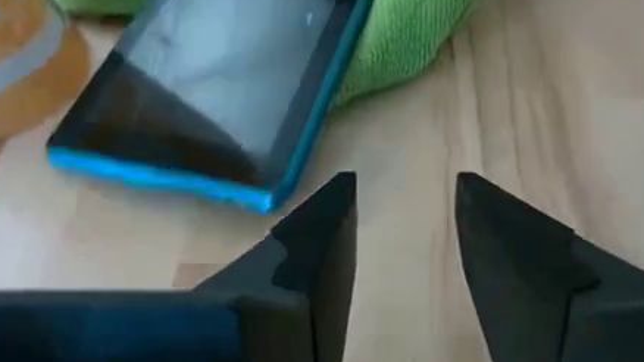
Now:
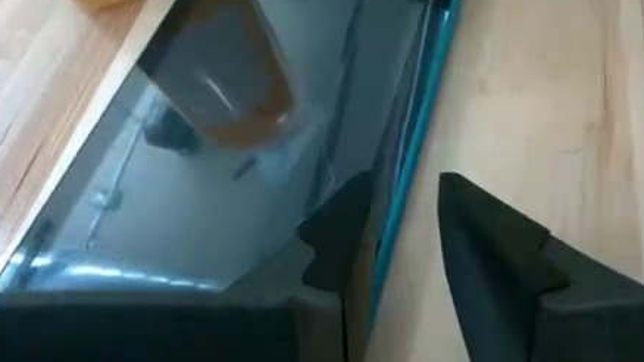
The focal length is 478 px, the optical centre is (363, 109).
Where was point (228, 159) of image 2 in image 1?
hidden
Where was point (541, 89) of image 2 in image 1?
[392, 206]
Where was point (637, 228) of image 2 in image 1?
hidden
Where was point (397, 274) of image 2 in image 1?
out of view
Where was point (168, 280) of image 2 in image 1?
out of view
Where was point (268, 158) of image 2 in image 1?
hidden
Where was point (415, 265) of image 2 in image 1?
out of view
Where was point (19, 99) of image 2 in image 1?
out of view
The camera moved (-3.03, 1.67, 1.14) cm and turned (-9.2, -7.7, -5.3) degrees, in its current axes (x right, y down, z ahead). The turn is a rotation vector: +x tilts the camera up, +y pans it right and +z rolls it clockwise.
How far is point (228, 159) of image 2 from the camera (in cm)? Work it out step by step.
Match in image 1: hidden, so can't triangulate
Depth by eye ≈ 16.7 cm
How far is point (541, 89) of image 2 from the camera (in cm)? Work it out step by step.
Match in image 1: (392, 206)
Lens distortion: small
Without the rotation = (392, 206) rotated by (9.2, 7.7, 5.3) degrees = (451, 134)
Disparity in x = 451 - 541 = -90 px
Pixels from centre = 451 - 363 = 88 px
Depth = (focal length · move right - pixels from centre · move ahead) / disparity = (478 · (-3.03) - 88 · 1.14) / (-90) = (-1448.34 - 100.32) / (-90) = -1548.66 / (-90) = 17.2 cm
